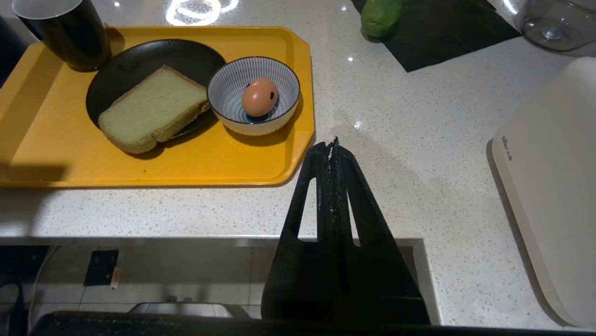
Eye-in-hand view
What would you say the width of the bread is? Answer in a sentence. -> The physical width of the bread comes out to 13.1 cm.
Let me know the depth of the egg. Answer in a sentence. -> From where the picture was taken, the egg is about 38.2 cm away.
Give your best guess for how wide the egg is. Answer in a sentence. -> The real-world width of the egg is close to 5.1 cm.
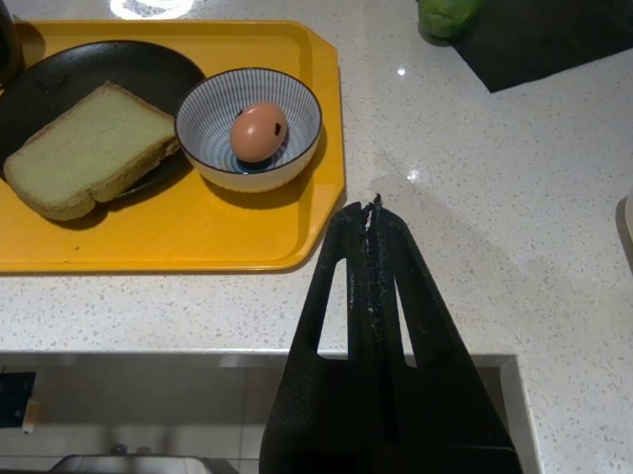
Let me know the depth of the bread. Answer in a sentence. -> From where the picture was taken, the bread is about 40.0 cm away.
